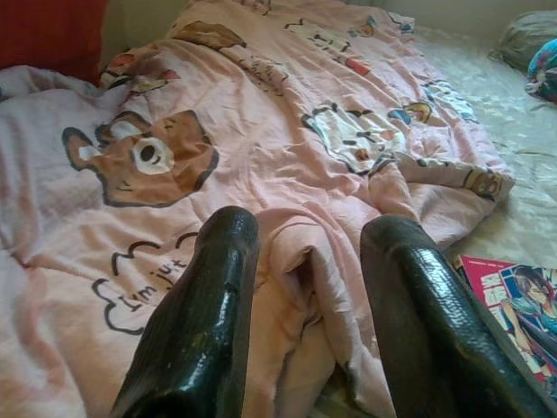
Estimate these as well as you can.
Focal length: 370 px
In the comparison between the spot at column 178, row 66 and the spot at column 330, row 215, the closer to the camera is the spot at column 330, row 215.
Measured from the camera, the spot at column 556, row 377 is 342 mm away.
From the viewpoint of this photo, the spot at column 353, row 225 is 377 mm away.
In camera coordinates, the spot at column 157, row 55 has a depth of 670 mm.
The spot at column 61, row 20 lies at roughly 507 mm from the camera.
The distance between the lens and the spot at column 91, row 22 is 577 mm.
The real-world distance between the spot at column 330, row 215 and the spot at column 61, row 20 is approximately 464 mm.
